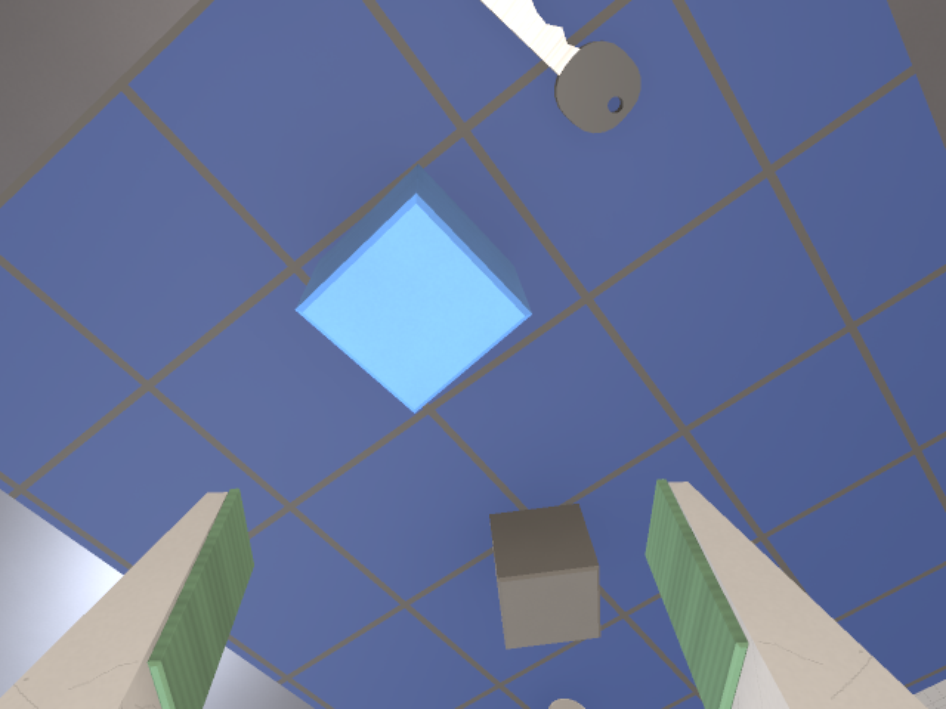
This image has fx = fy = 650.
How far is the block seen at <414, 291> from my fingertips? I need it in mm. approximately 53 millimeters
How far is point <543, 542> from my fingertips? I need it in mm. approximately 98 millimeters
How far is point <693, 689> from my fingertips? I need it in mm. approximately 212 millimeters
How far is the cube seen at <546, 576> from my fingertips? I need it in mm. approximately 90 millimeters
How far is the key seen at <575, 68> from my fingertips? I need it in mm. approximately 113 millimeters
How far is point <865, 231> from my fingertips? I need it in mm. approximately 151 millimeters
